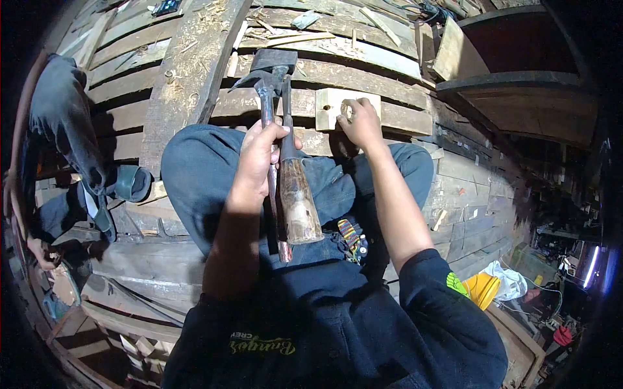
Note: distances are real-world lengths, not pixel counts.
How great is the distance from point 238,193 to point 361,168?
29.9 cm

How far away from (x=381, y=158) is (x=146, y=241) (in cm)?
75.2

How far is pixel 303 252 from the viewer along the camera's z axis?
397 mm

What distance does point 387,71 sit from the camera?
47.8cm

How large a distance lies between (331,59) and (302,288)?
0.54m

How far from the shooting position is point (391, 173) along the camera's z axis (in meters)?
0.35

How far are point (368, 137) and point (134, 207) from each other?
751 millimetres

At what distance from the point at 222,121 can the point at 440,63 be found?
0.78 meters

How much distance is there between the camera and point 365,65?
17.95 inches

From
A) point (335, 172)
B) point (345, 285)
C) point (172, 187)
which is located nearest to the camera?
point (172, 187)

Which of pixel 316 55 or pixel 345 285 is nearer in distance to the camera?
pixel 345 285

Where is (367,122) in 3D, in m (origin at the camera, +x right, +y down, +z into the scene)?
(0.120, -0.156, 0.377)

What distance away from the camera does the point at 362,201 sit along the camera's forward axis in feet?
1.49

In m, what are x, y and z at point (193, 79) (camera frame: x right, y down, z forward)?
(-0.235, -0.243, 0.302)

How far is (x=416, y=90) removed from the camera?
0.52m

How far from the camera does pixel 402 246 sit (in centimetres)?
31.6

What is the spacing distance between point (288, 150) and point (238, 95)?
0.27 metres

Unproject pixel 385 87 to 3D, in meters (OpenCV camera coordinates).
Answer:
(0.223, -0.326, 0.487)

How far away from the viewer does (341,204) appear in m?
0.47

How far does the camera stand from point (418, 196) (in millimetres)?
428

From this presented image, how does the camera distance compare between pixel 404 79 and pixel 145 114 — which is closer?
pixel 145 114

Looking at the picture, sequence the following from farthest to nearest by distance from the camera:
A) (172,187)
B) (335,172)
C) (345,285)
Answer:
(335,172), (345,285), (172,187)
